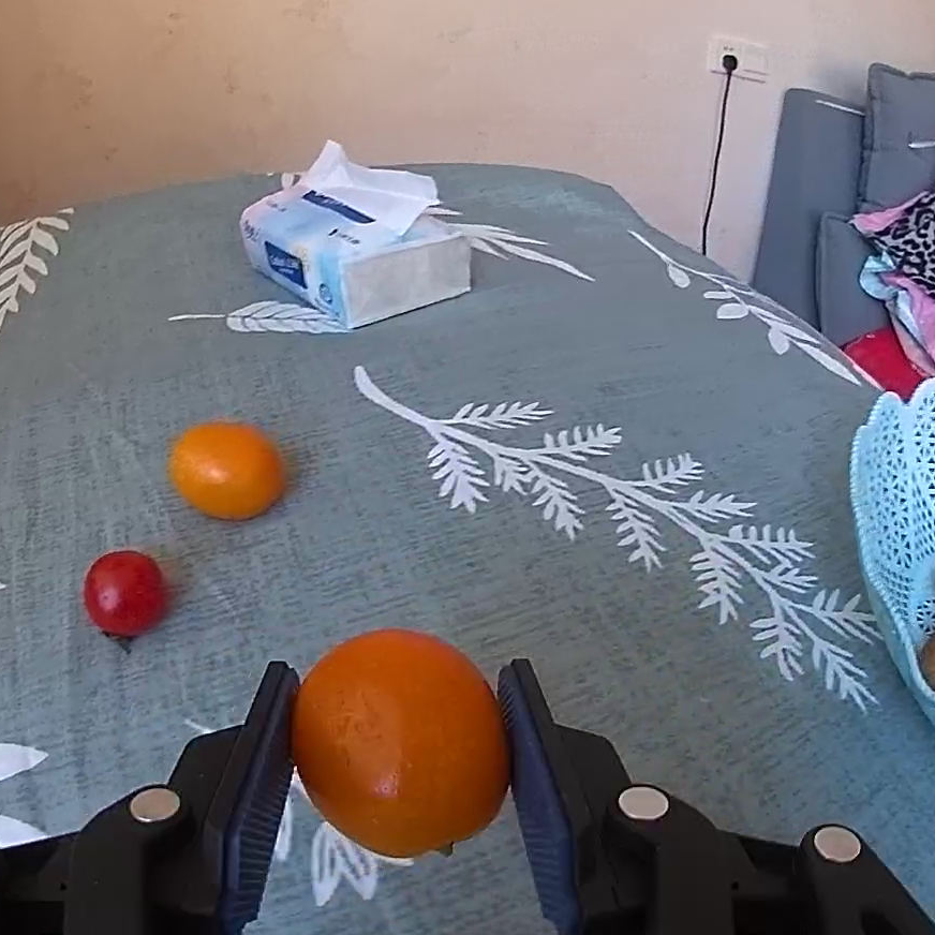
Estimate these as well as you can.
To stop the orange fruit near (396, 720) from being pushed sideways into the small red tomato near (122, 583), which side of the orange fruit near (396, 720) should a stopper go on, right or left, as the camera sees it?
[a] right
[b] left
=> [b] left
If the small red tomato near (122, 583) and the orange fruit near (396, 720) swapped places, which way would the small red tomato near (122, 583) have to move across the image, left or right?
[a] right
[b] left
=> [a] right
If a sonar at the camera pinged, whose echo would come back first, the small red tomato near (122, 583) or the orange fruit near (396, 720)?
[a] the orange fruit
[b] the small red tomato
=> [a] the orange fruit
